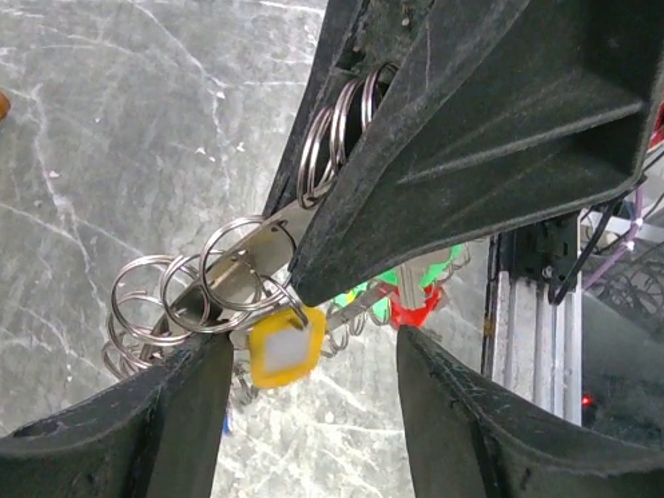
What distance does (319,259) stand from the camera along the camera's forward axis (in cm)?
11.1

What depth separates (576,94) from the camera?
0.350ft

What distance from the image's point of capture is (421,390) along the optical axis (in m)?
0.120

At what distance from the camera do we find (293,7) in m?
0.662

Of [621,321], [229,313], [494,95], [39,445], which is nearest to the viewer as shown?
[39,445]

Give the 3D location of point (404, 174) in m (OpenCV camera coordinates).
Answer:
(0.014, -0.015, 0.106)

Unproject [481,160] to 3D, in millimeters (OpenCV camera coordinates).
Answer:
(30, -18, 107)

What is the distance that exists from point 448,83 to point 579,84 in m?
0.036

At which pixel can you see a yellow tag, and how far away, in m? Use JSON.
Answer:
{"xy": [282, 347], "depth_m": 0.135}

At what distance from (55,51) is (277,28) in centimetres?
25.4

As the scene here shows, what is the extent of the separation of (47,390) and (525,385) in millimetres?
431

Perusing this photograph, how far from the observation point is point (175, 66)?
59.6 cm

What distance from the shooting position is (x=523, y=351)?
1.672ft

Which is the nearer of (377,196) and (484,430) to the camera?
(484,430)

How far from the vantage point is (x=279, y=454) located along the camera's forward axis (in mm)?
437

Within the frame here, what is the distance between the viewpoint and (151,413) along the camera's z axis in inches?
3.40

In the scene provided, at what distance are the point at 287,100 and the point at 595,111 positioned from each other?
523 mm

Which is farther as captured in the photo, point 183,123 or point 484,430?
point 183,123

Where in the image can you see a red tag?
[413,315]
